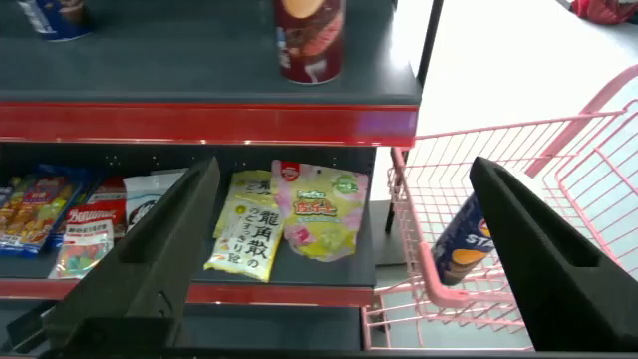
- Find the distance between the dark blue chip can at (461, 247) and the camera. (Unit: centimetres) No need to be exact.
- 46 centimetres
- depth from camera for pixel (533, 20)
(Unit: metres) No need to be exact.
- 2.51 metres
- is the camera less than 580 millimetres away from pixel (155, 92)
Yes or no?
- Yes
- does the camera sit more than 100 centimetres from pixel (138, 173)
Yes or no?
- No
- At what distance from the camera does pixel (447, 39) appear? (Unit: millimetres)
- 2331 millimetres
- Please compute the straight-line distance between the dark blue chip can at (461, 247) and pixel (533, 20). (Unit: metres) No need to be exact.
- 2.88 metres
